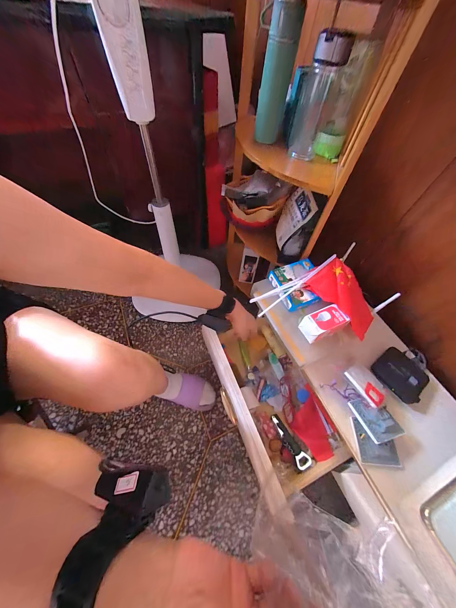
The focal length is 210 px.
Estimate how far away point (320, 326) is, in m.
0.475
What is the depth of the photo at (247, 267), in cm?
89.9
